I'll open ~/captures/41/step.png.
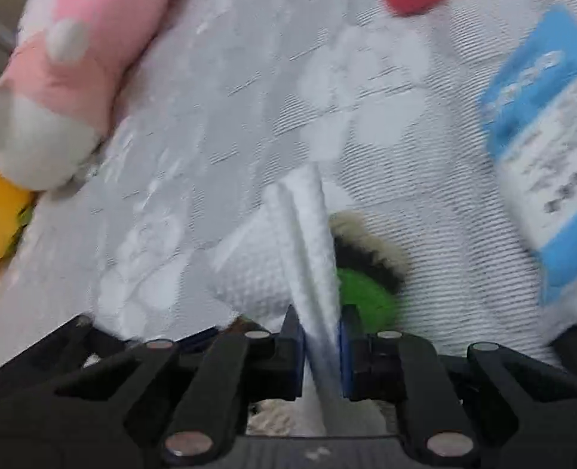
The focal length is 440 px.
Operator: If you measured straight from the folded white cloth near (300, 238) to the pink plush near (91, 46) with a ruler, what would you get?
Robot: 0.481 meters
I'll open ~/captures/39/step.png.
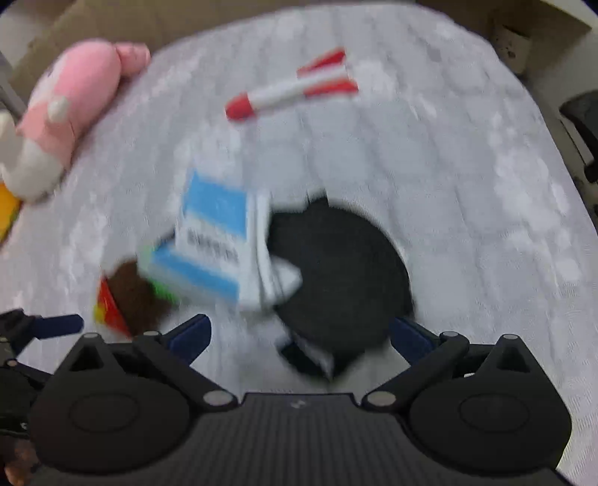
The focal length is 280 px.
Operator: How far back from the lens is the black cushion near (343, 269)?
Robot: 0.203 meters
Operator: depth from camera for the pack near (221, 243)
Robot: 0.194 meters
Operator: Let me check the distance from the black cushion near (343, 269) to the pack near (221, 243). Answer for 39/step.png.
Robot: 0.090 meters
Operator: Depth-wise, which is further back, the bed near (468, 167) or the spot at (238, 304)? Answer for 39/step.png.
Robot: The bed near (468, 167)
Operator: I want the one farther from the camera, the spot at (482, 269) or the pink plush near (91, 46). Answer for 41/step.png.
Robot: The pink plush near (91, 46)
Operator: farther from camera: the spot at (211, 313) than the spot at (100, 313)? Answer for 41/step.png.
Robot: Nope
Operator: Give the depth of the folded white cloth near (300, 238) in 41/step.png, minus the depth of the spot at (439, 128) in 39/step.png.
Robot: -0.152 meters
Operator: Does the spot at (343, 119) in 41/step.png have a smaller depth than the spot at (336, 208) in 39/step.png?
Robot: Nope
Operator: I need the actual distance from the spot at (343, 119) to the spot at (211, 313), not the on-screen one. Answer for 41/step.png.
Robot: 0.152 meters
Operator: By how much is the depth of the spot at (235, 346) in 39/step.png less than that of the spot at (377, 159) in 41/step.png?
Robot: 0.036 meters
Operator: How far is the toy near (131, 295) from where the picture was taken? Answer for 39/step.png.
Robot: 0.194 meters
